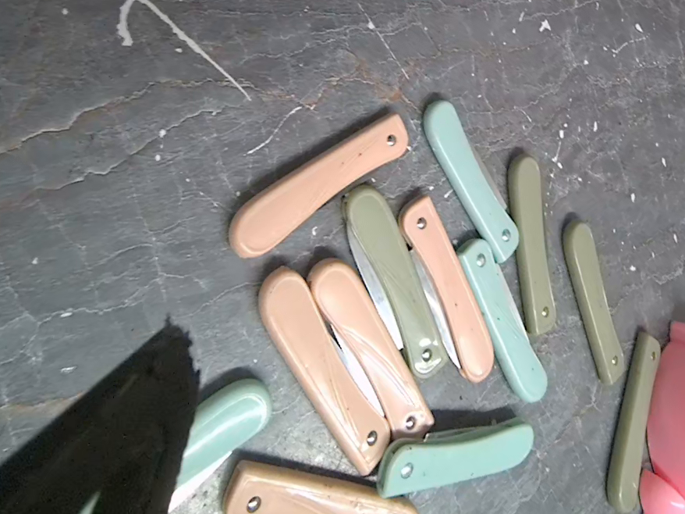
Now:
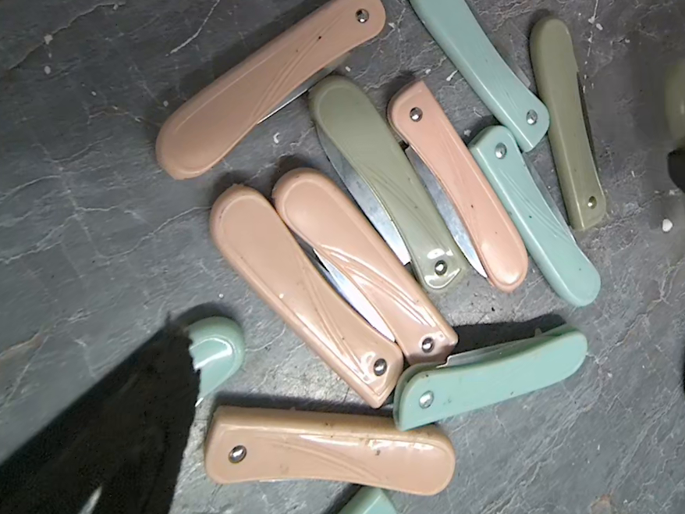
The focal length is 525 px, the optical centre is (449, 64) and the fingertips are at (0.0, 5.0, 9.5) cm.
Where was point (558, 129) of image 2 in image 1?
[525, 246]
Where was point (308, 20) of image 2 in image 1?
[352, 139]
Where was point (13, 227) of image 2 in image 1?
[111, 284]
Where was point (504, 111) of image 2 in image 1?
[486, 226]
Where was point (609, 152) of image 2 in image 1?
[560, 270]
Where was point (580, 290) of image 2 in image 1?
[531, 387]
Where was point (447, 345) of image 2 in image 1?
[425, 425]
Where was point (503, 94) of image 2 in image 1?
[487, 213]
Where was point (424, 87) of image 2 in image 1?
[429, 201]
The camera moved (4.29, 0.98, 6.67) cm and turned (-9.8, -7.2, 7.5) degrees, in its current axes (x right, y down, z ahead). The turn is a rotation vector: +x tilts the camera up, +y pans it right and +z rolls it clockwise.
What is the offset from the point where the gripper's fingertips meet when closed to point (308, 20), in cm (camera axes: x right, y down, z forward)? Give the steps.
In image 1: (352, 139)
Lens distortion: small
Corrected for the turn = (352, 139) rotated by (9.8, 7.2, -7.5) degrees = (424, 56)
Shift in x = 424 - 308 = 116 px
Pixels from centre = 424 - 449 = -25 px
Depth = (focal length × move right - pixels from centre × move ahead) / shift = (525 × 4.29 - (-25) × 6.67) / 116 = (2252.25 - (-166.75)) / 116 = 2419 / 116 = 20.9 cm
Right of the camera ≈ -5.6 cm
Down from the camera ≈ -1.6 cm
From the fingertips = (right, down, depth) - fingertips = (-5.6, -1.6, 20.9) - (0.0, 5.0, 9.5) = (-5.6, -6.6, 11.4) cm
Would the fingertips close on that exact spot? no
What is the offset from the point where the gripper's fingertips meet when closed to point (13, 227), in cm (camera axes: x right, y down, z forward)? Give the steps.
In image 1: (111, 284)
Lens distortion: small
Corrected for the turn = (111, 284) rotated by (9.8, 7.2, -7.5) degrees = (235, 207)
Shift in x = 235 - 13 = 222 px
Pixels from centre = 235 - 449 = -214 px
Depth = (focal length × move right - pixels from centre × move ahead) / shift = (525 × 4.29 - (-214) × 6.67) / 222 = (2252.25 - (-1427.38)) / 222 = 3679.63 / 222 = 16.6 cm
Right of the camera ≈ -13.8 cm
Down from the camera ≈ 4.9 cm
From the fingertips = (right, down, depth) - fingertips = (-13.8, 4.9, 16.6) - (0.0, 5.0, 9.5) = (-13.8, -0.1, 7.1) cm
Would the fingertips close on that exact spot? no
